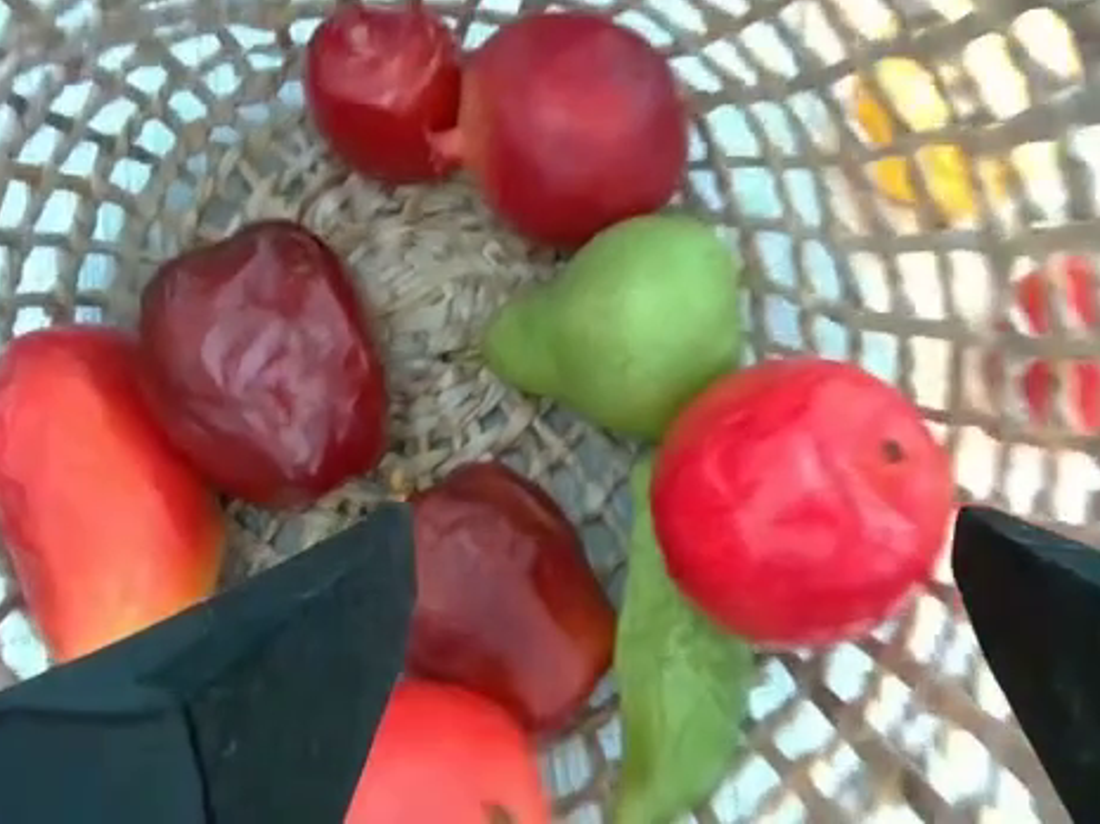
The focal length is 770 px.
Prompt: For a 5 cm opening, is the glossy red pepper at [261, 361] narrow enough? Yes or no?
Response: No.

